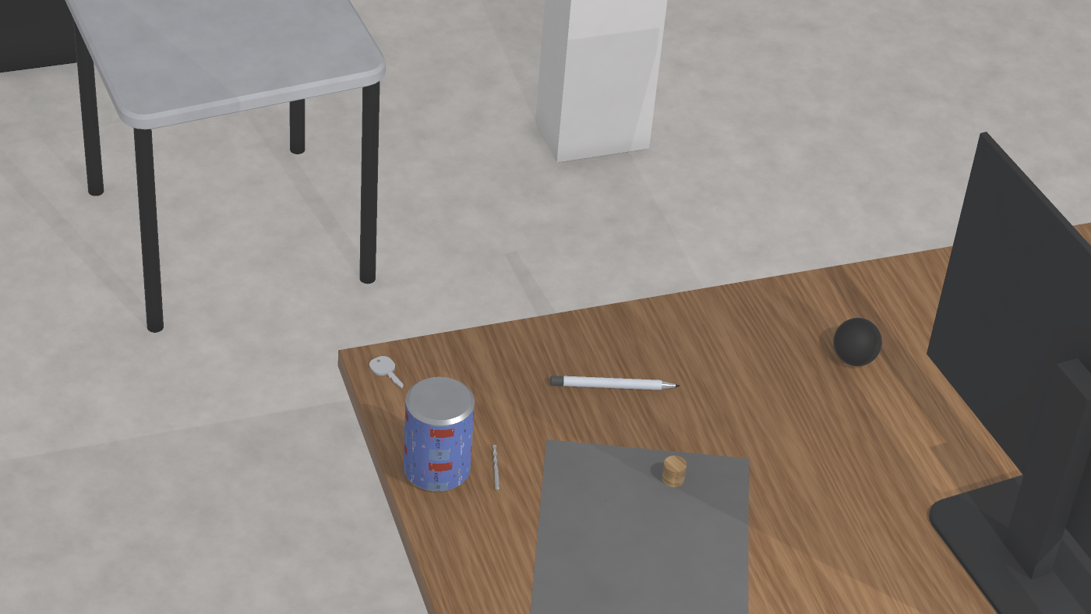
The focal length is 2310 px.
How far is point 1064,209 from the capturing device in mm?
4297

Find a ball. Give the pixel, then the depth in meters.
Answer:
[857,341], 2.677 meters

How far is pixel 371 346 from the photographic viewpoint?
268.6cm

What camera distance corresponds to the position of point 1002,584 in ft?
8.080

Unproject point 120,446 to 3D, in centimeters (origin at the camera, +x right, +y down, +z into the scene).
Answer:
(-67.9, 22.2, 369.1)

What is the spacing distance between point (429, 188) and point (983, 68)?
1.185 meters

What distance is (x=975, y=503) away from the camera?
2.549 metres

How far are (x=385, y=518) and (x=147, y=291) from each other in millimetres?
585

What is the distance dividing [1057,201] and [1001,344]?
1.922m

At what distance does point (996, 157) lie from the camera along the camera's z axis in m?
2.389

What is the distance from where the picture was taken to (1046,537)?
95.55 inches

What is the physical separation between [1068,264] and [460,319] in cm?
178.3

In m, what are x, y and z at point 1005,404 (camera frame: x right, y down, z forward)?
(0.495, 0.105, 2.487)

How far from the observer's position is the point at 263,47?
3.734 meters

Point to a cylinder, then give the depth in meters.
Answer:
(674, 471), 2.535 meters

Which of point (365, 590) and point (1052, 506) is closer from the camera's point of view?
point (1052, 506)

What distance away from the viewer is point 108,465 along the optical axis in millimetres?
3658

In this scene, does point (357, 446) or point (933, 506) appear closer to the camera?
point (933, 506)

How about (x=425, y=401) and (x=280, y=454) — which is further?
(x=280, y=454)
